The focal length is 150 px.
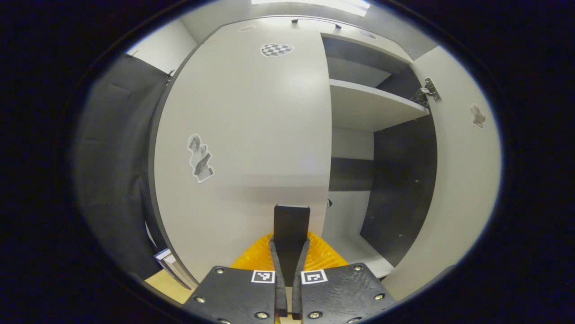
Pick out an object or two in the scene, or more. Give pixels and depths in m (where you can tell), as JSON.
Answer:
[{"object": "cabinet", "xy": [359, 58]}, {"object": "hinge", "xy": [426, 92]}, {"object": "handle", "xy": [291, 225], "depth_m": 0.118}, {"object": "pale shelf", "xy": [364, 108]}]

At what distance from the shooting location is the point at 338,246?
384 millimetres

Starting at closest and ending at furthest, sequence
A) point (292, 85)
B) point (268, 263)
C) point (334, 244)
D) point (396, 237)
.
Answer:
point (268, 263) < point (292, 85) < point (396, 237) < point (334, 244)

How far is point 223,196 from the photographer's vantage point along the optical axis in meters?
0.15

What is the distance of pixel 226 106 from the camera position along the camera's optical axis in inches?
5.83

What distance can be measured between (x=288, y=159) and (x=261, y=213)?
77 millimetres

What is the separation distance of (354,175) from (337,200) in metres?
0.11

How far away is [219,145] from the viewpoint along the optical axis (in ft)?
0.49

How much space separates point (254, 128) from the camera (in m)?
0.15

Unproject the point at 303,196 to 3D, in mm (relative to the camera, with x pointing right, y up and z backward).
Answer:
(19, -42, -154)

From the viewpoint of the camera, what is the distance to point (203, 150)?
0.495 feet

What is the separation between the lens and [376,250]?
1.039 feet

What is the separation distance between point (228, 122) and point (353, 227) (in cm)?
54.4

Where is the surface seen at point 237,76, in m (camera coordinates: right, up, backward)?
(-0.064, 0.128, -0.147)

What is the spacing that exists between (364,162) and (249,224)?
43.3cm

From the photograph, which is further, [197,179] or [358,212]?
[358,212]

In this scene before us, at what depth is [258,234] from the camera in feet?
0.50
